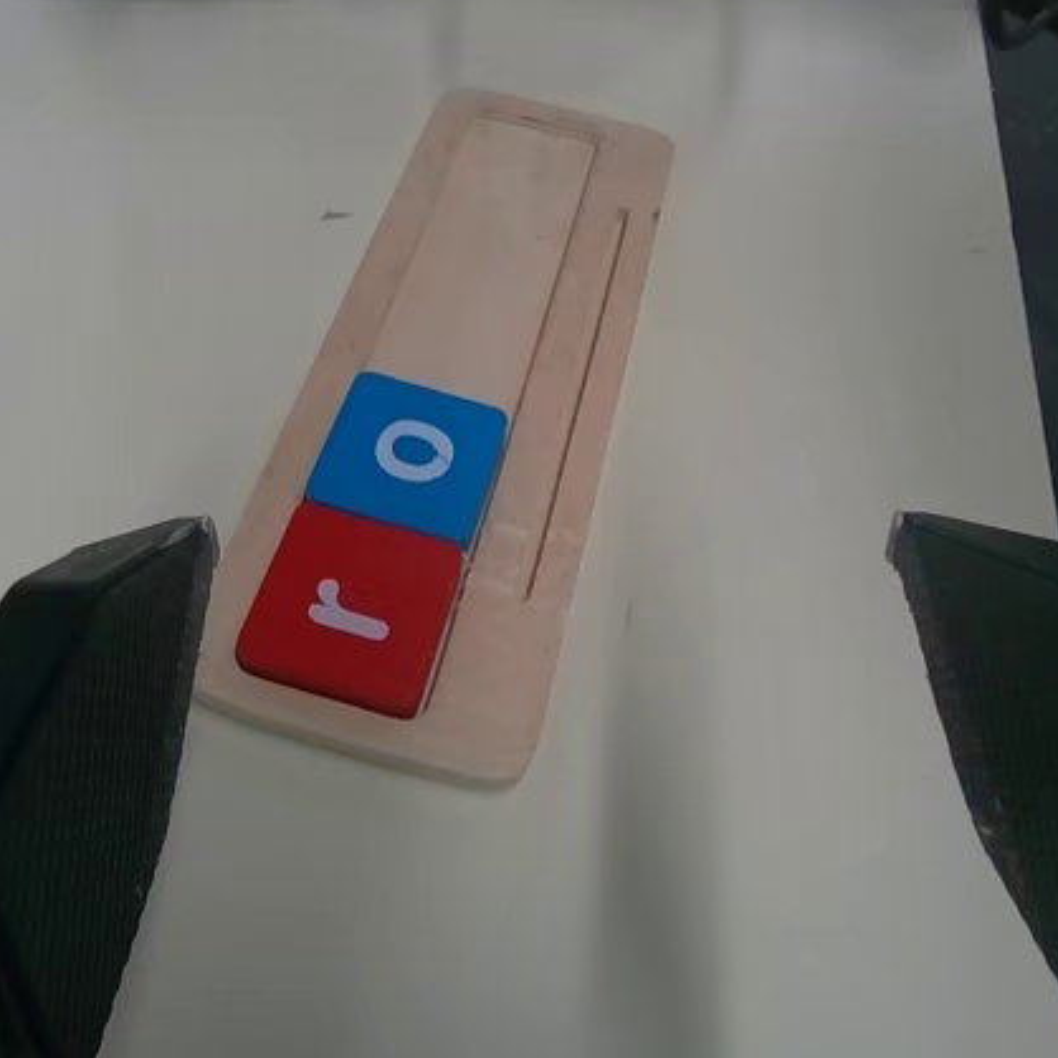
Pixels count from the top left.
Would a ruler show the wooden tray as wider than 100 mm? No.
